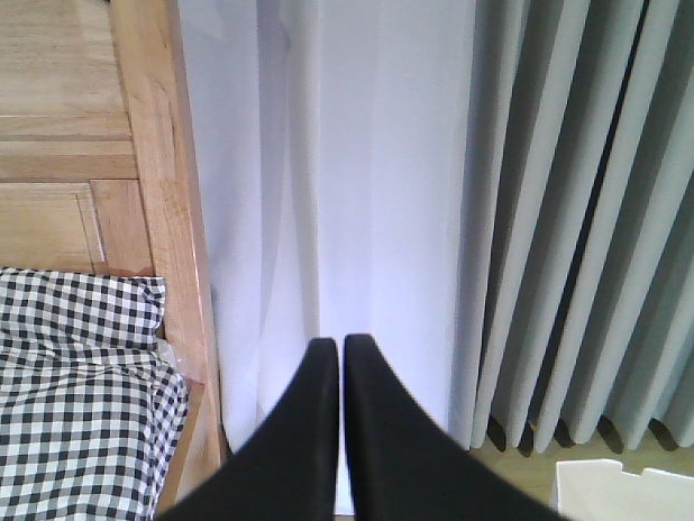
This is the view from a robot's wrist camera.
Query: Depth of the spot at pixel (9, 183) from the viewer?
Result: approximately 71.6 cm
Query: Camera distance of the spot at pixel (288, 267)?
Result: approximately 89.2 cm
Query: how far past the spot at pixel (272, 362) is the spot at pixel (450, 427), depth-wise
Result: approximately 27.5 cm
